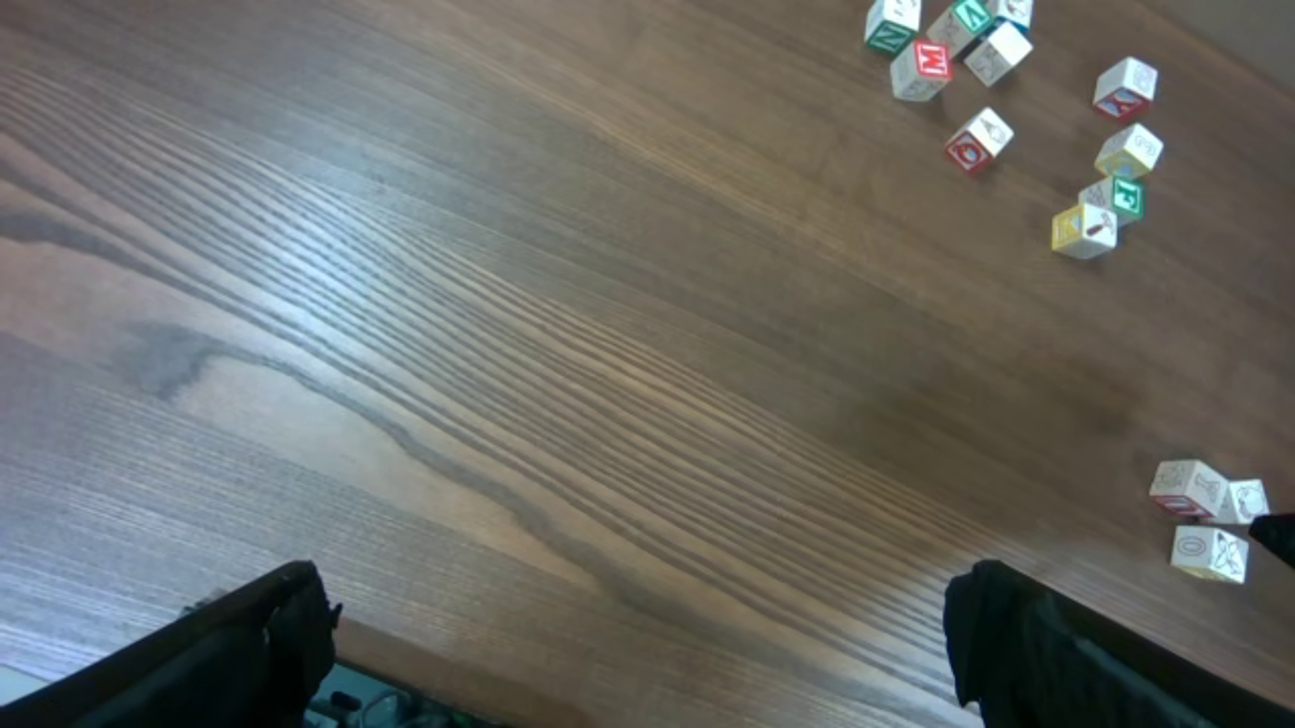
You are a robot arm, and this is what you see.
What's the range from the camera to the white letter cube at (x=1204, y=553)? Approximately 46 cm
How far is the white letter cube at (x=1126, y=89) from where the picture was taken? Approximately 53 cm
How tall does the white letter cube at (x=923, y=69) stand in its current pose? Approximately 3 cm
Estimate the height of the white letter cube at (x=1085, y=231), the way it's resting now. Approximately 3 cm
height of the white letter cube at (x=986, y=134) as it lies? Approximately 3 cm
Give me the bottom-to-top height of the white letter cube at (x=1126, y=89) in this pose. Approximately 3 cm
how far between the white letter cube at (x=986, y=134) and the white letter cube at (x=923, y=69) Approximately 7 cm
